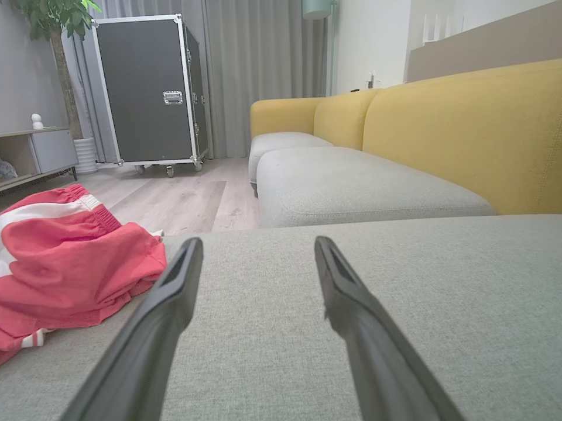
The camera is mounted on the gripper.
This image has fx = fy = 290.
Compare the garment near <57, 275> with the black wheeled case near <145, 88>: which one is closer to the camera?
1: the garment 2: the black wheeled case
1
Tell me the distance between the camera and the point at <291, 71>.
1: 225.2 centimetres 2: 359.6 centimetres
2
Say which is more distant from the camera: the point at <187, 257> or the point at <457, 89>.
1: the point at <187, 257> 2: the point at <457, 89>
2
Find the distance between the point at <261, 128> and the camera.
1: 291.0 centimetres 2: 169.3 centimetres
1
what depth is the point at <549, 127> at
1: 68.1 centimetres 2: 129.0 centimetres
1
Quick one: depth of the point at <530, 386>?
1: 98.0 centimetres 2: 20.3 centimetres 3: 9.3 centimetres 4: 44.7 centimetres
2
If you measured straight from the black wheeled case near <145, 88> to the garment near <57, 275> with a ruler, what would you get?
1: 261.1 centimetres 2: 120.1 centimetres
1
